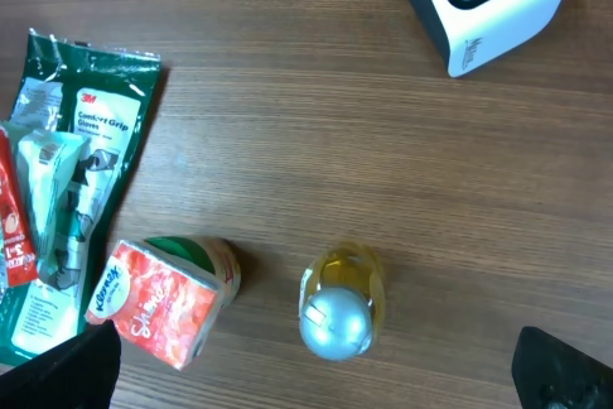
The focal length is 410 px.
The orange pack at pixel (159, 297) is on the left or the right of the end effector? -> left
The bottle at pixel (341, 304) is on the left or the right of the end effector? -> right
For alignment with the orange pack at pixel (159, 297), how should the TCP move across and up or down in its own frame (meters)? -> left 0.093 and down 0.083
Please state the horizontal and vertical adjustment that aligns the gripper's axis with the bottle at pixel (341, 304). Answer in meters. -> right 0.010 and down 0.042
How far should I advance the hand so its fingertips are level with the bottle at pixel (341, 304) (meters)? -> 0.066
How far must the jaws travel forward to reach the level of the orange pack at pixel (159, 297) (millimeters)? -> 122
